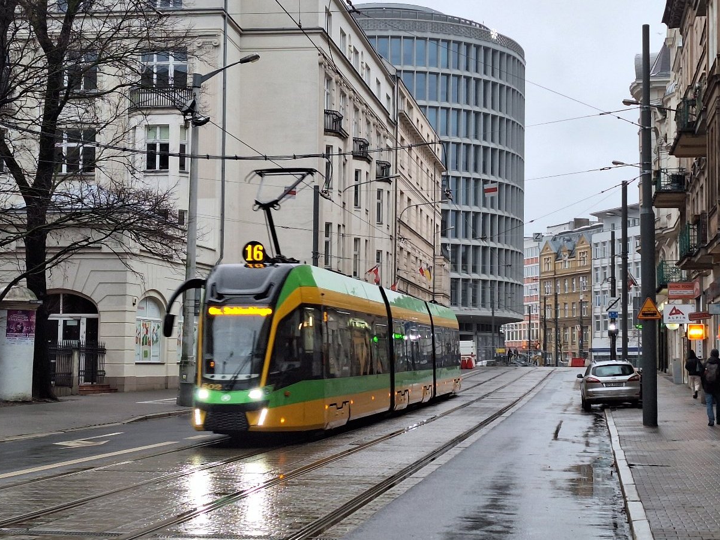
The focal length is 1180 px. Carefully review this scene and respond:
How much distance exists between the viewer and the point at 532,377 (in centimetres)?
6386

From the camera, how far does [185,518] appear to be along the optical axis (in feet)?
36.0

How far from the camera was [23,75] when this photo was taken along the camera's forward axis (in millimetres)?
29375

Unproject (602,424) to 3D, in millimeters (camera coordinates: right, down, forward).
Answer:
(5578, 3552, 26986)

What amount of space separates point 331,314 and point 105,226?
925 centimetres

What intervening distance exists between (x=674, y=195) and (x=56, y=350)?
2544 cm

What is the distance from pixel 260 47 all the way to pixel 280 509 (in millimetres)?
45359

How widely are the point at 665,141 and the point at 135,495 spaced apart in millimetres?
57370

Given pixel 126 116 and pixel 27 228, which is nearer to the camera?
pixel 27 228

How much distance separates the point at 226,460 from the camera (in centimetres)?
1711

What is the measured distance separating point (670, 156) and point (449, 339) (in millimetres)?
32910

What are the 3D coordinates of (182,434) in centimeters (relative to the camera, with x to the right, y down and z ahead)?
(-344, 319, 2295)

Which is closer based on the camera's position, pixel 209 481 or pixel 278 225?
pixel 209 481

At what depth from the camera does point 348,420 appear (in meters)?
23.0

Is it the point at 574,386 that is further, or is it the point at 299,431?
the point at 574,386

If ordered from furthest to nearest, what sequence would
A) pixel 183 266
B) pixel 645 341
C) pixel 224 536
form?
pixel 183 266
pixel 645 341
pixel 224 536

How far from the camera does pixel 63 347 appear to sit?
1417 inches

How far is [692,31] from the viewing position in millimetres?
43690

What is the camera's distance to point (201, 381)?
765 inches

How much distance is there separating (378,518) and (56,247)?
1173 inches

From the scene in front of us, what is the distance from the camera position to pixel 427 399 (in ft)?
110

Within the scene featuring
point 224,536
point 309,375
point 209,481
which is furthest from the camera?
point 309,375

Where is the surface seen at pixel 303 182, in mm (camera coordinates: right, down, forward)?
(-2638, -4136, 55577)
